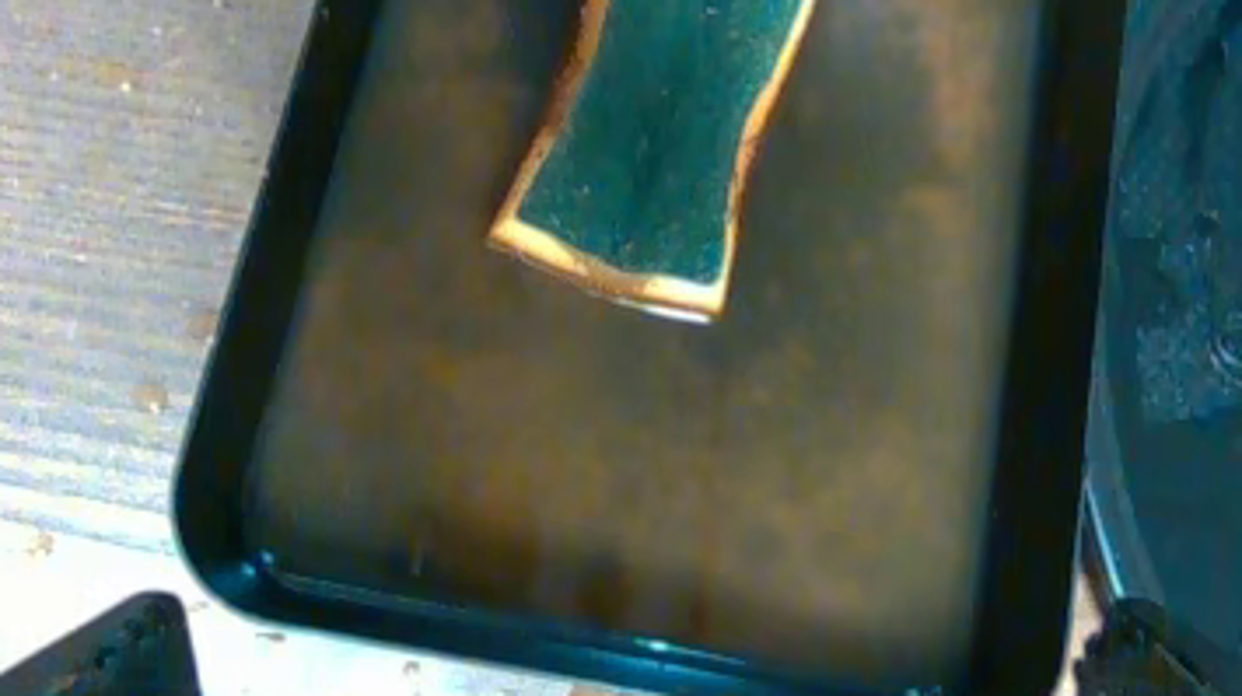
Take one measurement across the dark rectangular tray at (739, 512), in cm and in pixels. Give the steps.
Real span ≈ 19.0 cm
Opposite edges: (298, 68), (1099, 220)
Span in pixels = √((1099 − 298)² + (220 − 68)²) = 815 px
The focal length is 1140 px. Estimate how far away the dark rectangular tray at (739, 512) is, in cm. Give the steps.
Distance = focal length × real span ÷ span in pixels = 1140 × 19.0 ÷ 815 = 26.6 cm
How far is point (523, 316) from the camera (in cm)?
27.5
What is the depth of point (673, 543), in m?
0.27
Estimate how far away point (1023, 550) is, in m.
0.27
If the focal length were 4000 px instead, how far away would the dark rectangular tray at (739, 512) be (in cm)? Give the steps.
Distance = focal length × real span ÷ span in pixels = 4000 × 19.0 ÷ 815 = 93.3 cm
